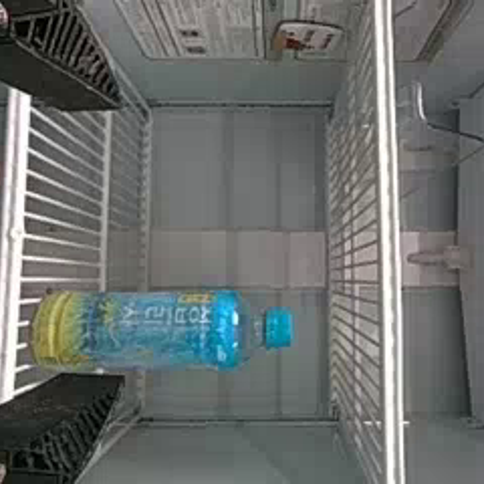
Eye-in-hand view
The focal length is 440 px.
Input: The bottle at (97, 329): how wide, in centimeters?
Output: Looks like 6.0 centimeters.
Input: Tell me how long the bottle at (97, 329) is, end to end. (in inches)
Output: 8.1 inches.
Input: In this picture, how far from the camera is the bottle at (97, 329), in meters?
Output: The bottle at (97, 329) sits about 0.346 meters away.
